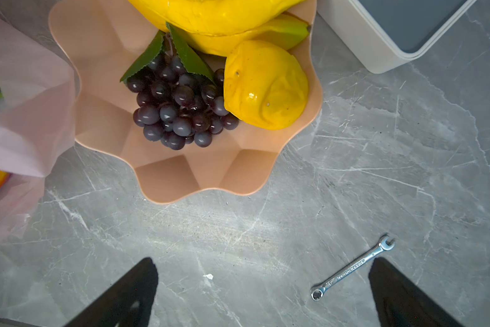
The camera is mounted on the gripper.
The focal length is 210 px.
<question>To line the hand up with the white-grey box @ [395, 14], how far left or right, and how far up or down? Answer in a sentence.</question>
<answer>The sideways and vertical offset from the gripper's axis to the white-grey box is 122 mm to the right and 106 mm up.</answer>
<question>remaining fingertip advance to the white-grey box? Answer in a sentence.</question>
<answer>The approach depth from the fingertips to the white-grey box is about 174 mm.</answer>
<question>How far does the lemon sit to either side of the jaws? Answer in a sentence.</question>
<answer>To line the gripper up with the lemon, it needs to move 3 mm to the left.</answer>
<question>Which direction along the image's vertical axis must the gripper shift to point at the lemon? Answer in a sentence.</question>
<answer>To face the lemon head-on, the arm should shift in its camera frame up.</answer>
